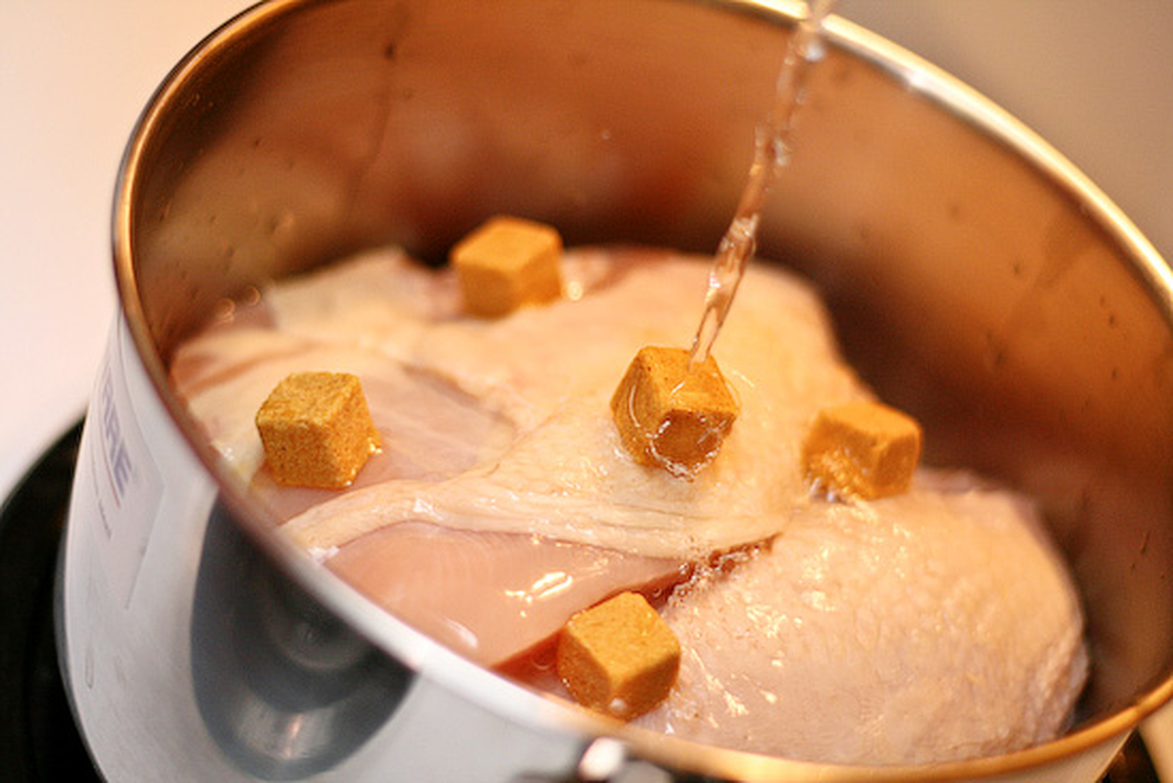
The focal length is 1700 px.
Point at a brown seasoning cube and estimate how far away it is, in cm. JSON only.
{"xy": [619, 658], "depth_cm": 32.4}
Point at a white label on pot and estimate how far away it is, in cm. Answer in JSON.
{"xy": [120, 474], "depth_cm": 30.3}
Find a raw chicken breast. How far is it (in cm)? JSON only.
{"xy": [576, 404], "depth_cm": 37.6}
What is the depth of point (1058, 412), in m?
0.413
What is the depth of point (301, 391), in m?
0.353
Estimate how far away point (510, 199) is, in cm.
46.3
